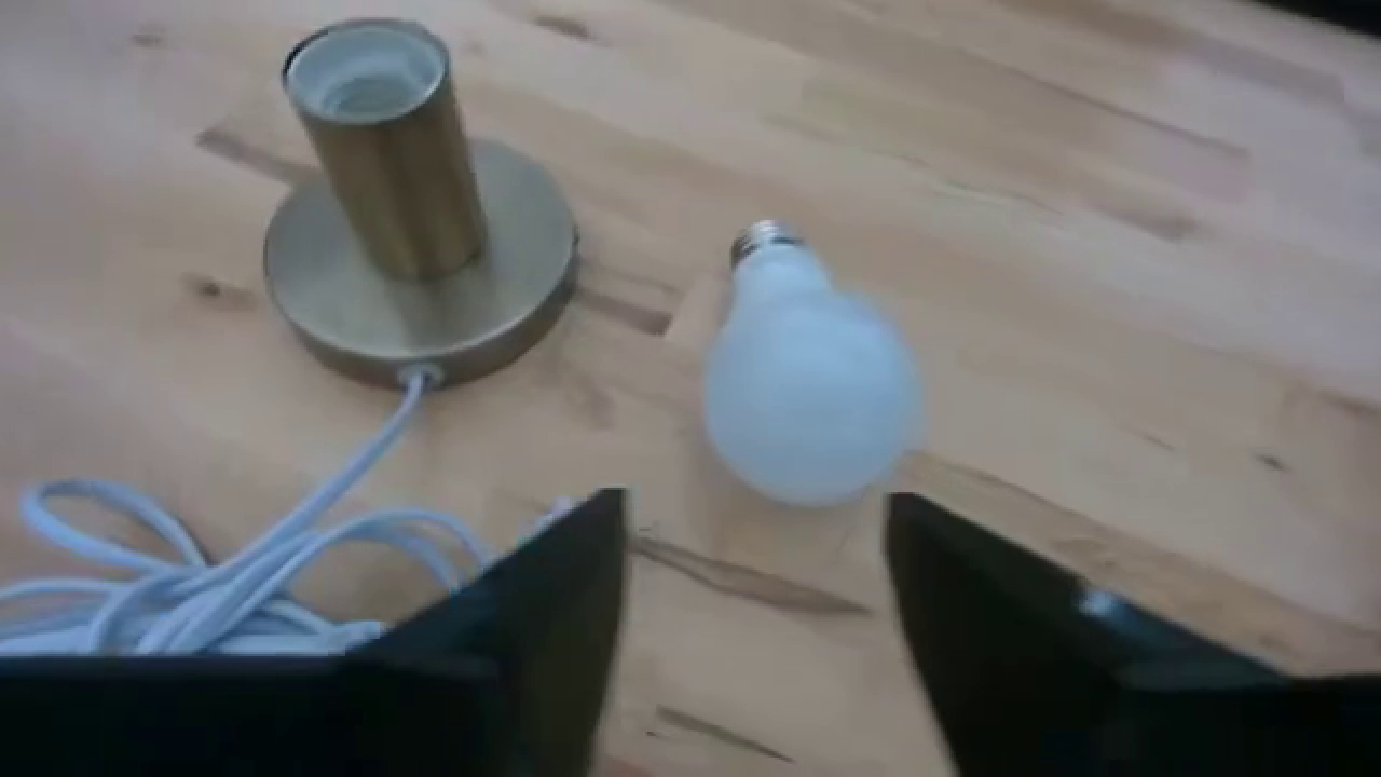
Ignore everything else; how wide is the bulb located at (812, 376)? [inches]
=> ~2.2 in.
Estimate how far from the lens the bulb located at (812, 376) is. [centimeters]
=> ~17.2 cm.
